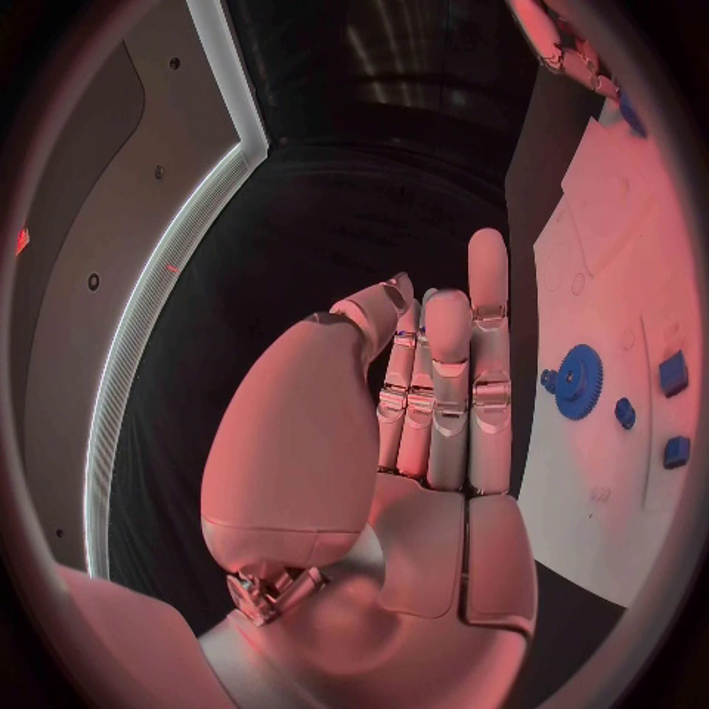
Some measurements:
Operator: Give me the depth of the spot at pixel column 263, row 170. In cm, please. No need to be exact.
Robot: approximately 108 cm
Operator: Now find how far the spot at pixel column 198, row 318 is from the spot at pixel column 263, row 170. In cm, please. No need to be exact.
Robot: approximately 95 cm
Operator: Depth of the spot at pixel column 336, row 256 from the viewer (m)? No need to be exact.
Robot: approximately 0.69 m
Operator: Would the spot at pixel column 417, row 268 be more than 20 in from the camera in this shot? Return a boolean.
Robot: true
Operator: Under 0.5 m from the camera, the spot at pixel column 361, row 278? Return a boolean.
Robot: false
